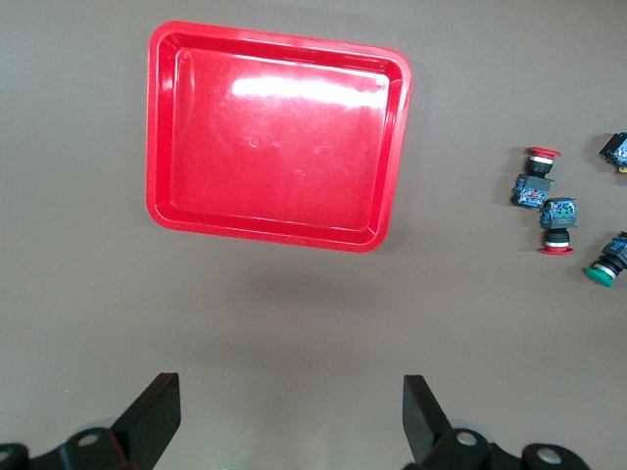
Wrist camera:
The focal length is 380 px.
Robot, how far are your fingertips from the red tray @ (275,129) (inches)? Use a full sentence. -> The gap between the jaw tips and the red tray is about 16.3 inches.
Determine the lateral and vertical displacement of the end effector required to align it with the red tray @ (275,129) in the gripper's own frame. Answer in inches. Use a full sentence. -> Aligning the claw with the red tray @ (275,129) in the end effector's frame takes 1.8 inches left and 7.1 inches up.
